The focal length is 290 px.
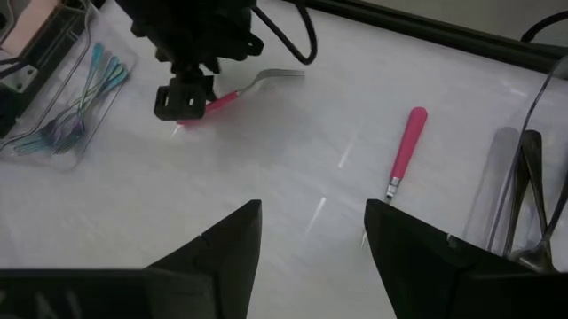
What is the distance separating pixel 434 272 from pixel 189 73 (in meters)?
0.320

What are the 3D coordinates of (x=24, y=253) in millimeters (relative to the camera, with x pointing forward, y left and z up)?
(410, 377, -134)

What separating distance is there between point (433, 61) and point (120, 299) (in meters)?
0.420

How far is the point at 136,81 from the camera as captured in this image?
18.16 inches

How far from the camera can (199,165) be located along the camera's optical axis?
1.291 feet

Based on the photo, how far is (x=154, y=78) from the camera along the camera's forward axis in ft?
1.490

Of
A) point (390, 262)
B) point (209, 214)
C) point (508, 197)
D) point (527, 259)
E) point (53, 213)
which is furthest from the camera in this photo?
point (53, 213)

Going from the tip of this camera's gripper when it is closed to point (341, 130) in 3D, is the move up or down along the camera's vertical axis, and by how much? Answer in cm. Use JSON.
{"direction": "up", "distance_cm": 5.8}

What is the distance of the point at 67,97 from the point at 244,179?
0.355 m

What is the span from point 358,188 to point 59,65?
0.557m

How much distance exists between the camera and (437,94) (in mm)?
353

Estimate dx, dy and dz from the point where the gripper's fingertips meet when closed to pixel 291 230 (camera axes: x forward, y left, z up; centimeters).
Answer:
(23.3, 0.3, -6.5)

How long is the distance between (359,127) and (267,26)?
21.6 centimetres

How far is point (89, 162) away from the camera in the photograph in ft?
1.421

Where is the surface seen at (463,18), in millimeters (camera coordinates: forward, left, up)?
(1309, -826, 663)

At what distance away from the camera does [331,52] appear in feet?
1.321

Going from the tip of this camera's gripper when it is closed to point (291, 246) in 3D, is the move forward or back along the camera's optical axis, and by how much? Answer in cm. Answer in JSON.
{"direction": "forward", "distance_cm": 22.8}

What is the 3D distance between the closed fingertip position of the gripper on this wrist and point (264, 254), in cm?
25.2

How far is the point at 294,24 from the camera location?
43.0 centimetres

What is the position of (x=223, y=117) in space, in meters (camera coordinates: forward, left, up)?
(0.408, 0.088, 0.063)

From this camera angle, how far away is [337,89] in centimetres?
38.4

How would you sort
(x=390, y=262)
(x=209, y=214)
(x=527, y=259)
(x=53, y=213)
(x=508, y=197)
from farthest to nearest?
(x=53, y=213), (x=209, y=214), (x=508, y=197), (x=527, y=259), (x=390, y=262)

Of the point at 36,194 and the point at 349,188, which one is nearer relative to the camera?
the point at 349,188

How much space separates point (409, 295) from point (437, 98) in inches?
13.23

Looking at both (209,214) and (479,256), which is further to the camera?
(209,214)

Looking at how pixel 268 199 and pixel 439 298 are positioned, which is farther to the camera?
pixel 268 199

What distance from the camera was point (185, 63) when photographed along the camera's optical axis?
0.315 metres
